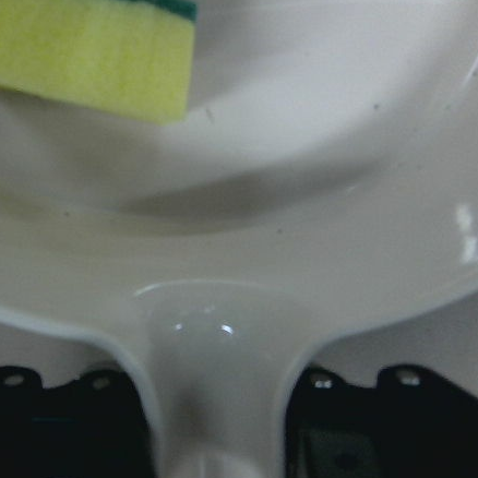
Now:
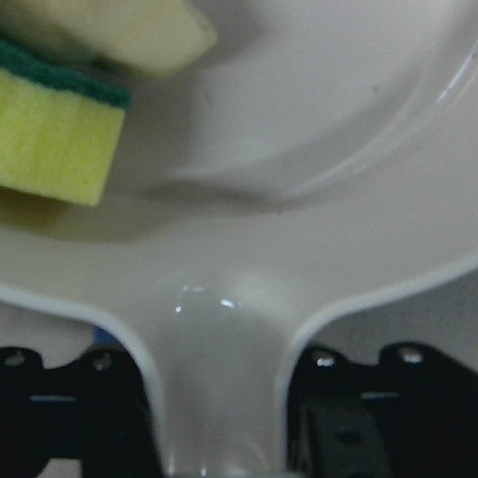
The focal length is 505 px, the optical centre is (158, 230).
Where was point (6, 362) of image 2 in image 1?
on the gripper
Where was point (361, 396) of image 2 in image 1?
on the gripper
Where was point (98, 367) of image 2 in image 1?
on the gripper
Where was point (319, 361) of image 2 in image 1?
on the gripper
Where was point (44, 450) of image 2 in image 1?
on the gripper
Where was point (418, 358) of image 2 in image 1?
on the gripper
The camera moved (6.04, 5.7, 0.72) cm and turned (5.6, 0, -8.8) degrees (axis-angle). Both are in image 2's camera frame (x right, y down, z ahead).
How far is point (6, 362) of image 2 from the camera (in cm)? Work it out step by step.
Match in image 1: it moves with the camera, so can't triangulate
Estimated depth ≈ 11.0 cm
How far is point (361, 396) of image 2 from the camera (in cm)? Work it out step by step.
Match in image 1: it moves with the camera, so can't triangulate
Estimated depth ≈ 10.6 cm
